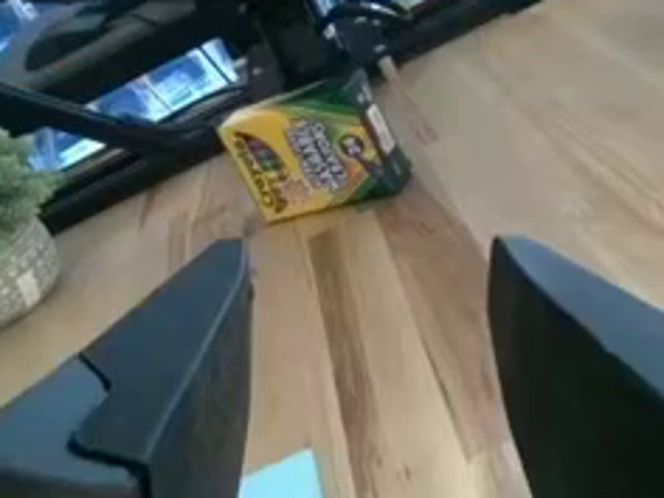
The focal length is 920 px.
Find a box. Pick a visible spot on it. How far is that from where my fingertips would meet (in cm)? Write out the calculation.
Where the fingertips would meet: pixel (390, 275), depth: about 10.9 cm
Box: pixel (310, 142), depth: about 55.9 cm
Ahead = object depth - fingertip depth = 55.9 - 10.9 = 45.0 cm
Right of the fingertips: about -0.5 cm
Down from the fingertips: about -0.5 cm
Straight-line distance = sqrt(ahead^2 + right^2 + down^2) = sqrt(45.0^2 + (-0.5)^2 + (-0.5)^2) = 45.0 cm
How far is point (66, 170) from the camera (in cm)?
79.7
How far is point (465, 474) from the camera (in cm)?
33.2
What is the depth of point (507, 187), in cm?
50.3
